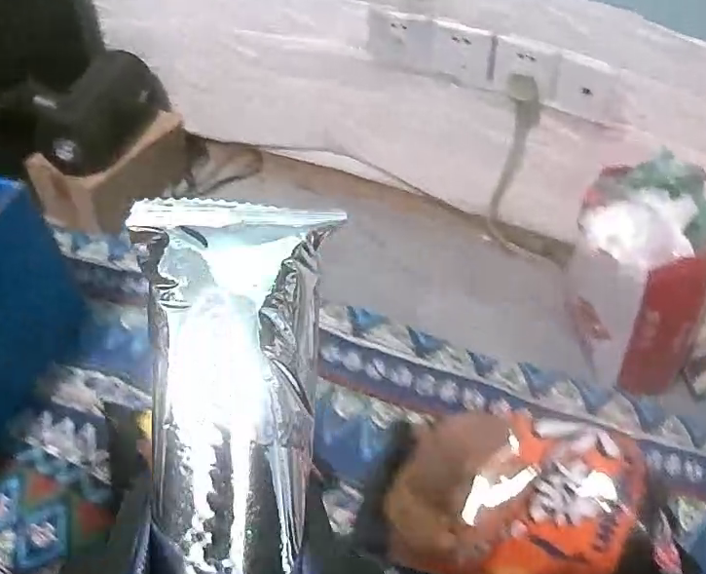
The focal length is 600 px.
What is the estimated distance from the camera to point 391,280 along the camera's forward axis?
88.3 centimetres

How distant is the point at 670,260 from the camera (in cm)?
59.0

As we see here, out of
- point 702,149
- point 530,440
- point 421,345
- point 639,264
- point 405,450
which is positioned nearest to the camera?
point 530,440

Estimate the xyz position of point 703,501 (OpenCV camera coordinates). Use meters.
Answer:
(0.206, 0.109, 0.284)

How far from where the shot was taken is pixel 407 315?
0.846 m

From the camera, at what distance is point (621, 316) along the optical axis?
2.091 ft

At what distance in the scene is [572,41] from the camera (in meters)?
0.669

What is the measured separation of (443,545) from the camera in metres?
0.229

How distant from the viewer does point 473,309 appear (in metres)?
0.856

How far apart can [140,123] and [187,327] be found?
3.058ft

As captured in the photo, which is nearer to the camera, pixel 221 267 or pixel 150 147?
pixel 221 267

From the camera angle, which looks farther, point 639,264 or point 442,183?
point 442,183

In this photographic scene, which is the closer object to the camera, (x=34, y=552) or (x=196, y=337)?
(x=196, y=337)

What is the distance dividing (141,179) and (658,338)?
799 mm

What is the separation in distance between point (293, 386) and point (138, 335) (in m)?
0.249

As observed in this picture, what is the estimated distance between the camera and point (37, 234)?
0.296 metres

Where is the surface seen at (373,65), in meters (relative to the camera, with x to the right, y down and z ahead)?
(0.039, -0.313, 0.816)

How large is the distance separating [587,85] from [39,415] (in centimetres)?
70.9

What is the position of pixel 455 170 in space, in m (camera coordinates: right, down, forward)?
(0.157, -0.176, 0.889)

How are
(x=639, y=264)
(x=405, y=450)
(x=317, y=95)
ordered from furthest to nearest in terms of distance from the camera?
(x=317, y=95), (x=639, y=264), (x=405, y=450)

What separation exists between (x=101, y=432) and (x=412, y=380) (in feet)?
0.560

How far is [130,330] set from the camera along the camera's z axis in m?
0.337
